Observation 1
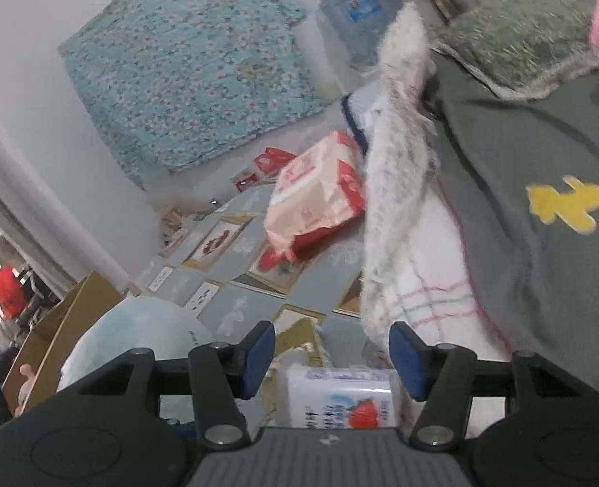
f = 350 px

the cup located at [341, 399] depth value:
6.8 inches.
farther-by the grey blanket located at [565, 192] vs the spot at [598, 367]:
3.7 inches.
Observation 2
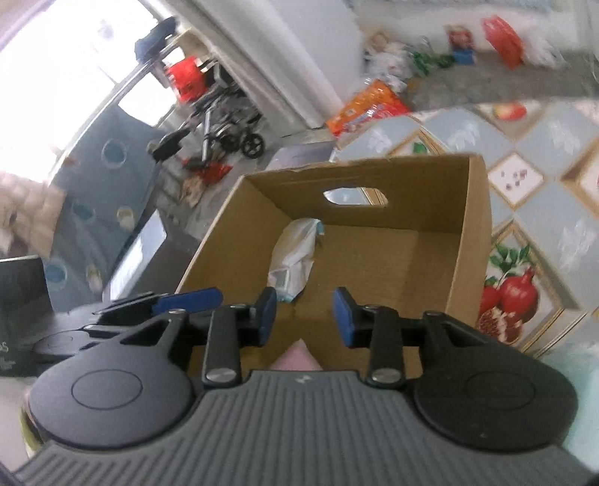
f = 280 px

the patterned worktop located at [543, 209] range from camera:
9.0 inches.
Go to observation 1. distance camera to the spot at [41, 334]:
24.7 inches.
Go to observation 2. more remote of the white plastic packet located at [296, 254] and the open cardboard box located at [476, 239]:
The white plastic packet.
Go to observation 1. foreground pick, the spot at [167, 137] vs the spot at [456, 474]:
The spot at [456, 474].
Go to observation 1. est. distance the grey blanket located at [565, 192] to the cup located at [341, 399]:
8.4 inches.
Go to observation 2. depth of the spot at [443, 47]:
49.6 inches.
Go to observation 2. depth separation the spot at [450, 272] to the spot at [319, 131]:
49.5 inches.
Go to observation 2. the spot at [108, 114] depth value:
66.1 inches.
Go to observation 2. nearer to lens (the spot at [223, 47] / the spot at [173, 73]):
The spot at [223, 47].
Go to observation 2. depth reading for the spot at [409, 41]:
51.7 inches.
